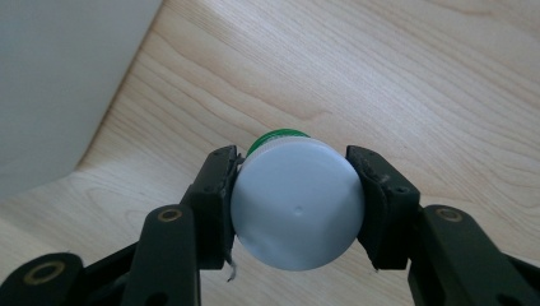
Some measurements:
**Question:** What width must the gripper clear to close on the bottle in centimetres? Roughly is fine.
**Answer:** 4 cm

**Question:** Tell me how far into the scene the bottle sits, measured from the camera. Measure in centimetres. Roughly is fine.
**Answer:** 8 cm

